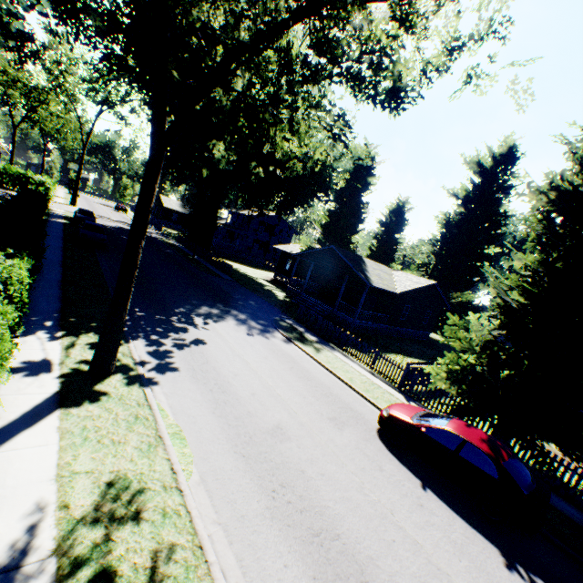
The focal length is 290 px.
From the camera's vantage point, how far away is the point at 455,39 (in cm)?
597

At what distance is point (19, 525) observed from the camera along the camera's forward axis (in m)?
4.34

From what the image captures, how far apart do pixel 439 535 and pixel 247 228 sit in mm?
51461

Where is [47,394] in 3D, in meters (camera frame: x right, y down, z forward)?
(-5.82, 2.47, 6.96)

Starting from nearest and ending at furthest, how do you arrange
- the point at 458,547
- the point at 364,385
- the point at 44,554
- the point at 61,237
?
the point at 44,554 < the point at 458,547 < the point at 364,385 < the point at 61,237

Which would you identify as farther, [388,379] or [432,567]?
[388,379]

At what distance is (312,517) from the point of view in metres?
6.26

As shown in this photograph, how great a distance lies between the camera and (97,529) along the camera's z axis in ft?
15.2

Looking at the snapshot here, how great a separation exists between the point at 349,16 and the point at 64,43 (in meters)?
42.9

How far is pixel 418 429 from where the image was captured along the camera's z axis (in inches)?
379

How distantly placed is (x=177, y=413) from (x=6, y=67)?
70939 millimetres

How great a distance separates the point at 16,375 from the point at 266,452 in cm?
653

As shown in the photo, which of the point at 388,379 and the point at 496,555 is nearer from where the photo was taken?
the point at 496,555

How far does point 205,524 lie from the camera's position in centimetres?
538

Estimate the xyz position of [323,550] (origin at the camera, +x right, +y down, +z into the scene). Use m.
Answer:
(0.63, 5.01, 5.64)

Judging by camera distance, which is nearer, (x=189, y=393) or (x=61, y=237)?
(x=189, y=393)

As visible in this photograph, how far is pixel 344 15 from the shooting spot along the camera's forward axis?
7.68 m

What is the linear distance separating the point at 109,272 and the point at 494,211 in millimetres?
39119

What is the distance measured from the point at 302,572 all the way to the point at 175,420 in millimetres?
4455

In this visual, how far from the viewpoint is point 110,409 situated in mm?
7172

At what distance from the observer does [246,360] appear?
1275cm

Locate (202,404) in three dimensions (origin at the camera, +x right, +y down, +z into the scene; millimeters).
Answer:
(-2661, 3398, 8734)

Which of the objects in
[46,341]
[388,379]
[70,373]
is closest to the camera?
[70,373]
